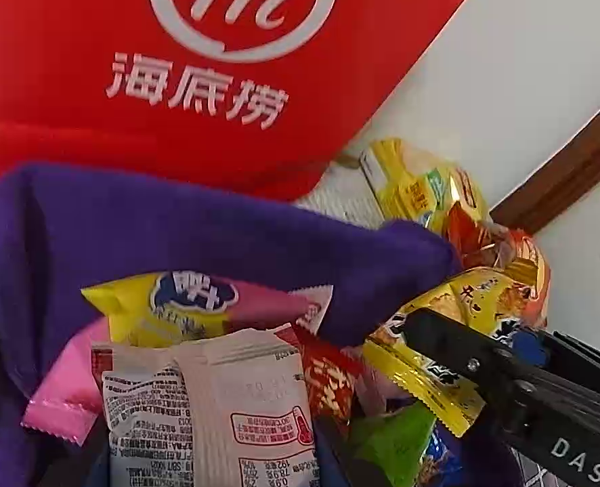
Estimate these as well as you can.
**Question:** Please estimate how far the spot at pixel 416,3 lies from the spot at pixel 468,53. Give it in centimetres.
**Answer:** 22.7 centimetres

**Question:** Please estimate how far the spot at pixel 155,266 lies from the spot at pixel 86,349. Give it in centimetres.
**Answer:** 8.3 centimetres

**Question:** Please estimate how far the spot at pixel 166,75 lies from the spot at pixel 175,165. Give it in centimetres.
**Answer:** 6.5 centimetres

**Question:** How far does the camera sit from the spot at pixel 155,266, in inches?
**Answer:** 8.8 inches

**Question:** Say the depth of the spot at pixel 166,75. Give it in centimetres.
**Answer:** 19.3 centimetres

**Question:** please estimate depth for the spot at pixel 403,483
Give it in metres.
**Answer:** 0.169 metres

